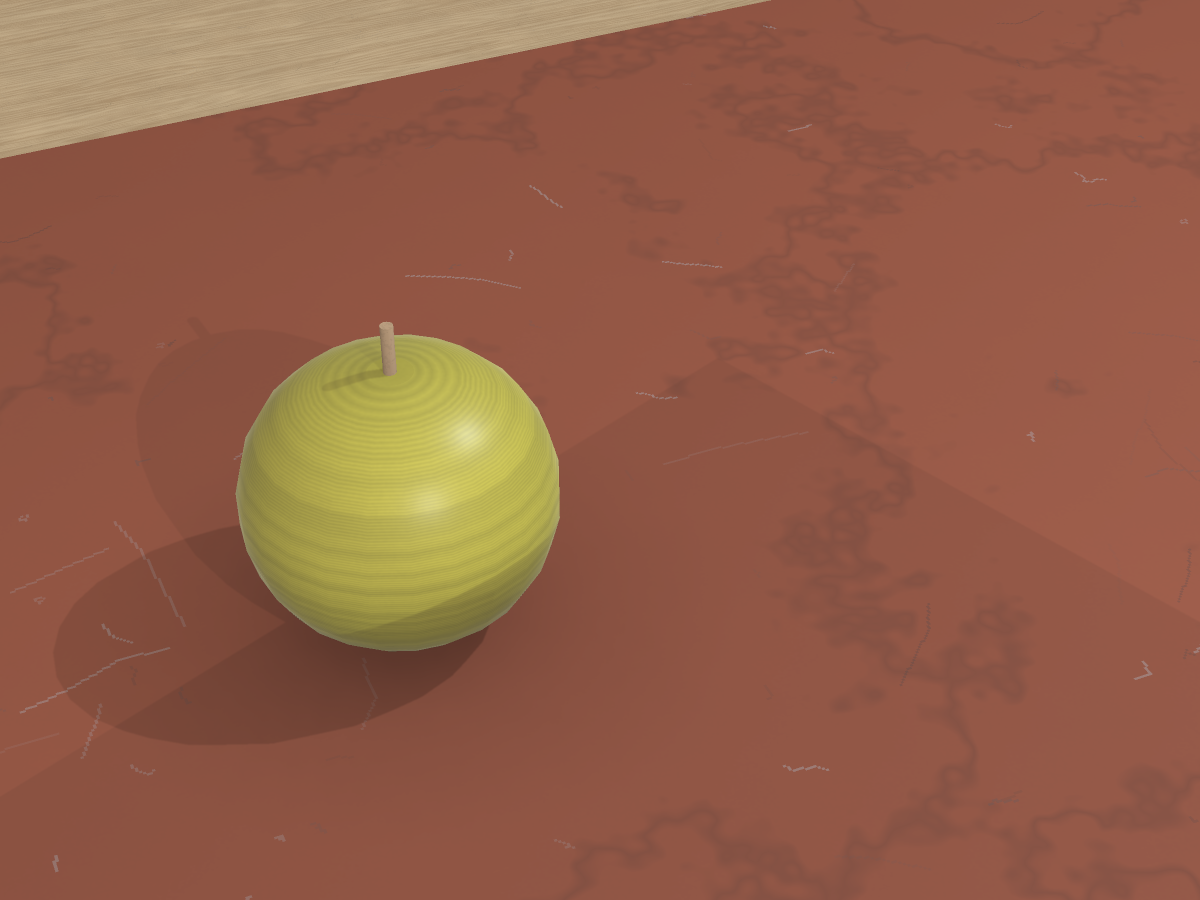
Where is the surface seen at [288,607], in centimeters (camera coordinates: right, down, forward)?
(-5.8, 2.9, 41.0)

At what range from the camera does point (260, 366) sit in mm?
500

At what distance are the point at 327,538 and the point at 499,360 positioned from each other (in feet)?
0.389

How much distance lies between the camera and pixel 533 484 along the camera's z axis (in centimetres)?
40.3

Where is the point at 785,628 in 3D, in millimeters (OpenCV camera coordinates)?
(36, 35, 430)

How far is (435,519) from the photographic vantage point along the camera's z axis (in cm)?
39.1

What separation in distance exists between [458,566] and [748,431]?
10.6cm

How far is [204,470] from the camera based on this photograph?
47.0 centimetres

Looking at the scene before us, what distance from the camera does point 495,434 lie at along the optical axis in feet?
1.308

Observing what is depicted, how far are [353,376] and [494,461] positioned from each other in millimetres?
31

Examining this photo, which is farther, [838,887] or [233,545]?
[233,545]

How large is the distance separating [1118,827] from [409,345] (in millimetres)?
154

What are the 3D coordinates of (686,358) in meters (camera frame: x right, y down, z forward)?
(0.020, -0.021, 0.501)

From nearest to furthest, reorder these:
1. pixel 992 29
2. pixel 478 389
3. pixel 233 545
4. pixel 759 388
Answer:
1. pixel 478 389
2. pixel 233 545
3. pixel 759 388
4. pixel 992 29

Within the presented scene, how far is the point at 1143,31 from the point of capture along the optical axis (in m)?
0.626

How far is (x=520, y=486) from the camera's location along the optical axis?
40.0 cm

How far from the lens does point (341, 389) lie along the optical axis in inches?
15.73

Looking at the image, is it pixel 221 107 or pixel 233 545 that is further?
pixel 221 107

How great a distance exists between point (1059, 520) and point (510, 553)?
0.123m

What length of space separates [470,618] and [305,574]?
31 mm

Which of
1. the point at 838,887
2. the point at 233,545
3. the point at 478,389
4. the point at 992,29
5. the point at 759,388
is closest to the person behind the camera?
the point at 838,887

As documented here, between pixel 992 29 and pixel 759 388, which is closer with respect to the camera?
pixel 759 388

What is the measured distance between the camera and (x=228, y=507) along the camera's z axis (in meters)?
0.460
